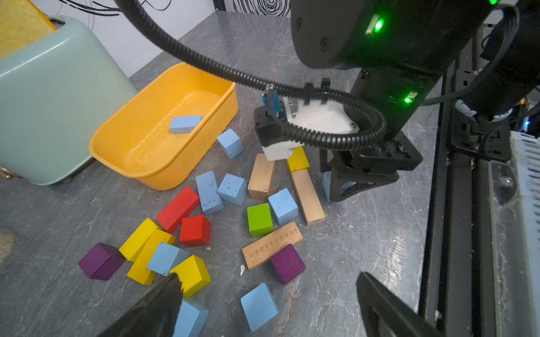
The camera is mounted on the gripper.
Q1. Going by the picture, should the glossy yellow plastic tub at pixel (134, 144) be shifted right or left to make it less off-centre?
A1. right

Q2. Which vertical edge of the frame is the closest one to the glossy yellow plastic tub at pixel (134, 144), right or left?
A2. left

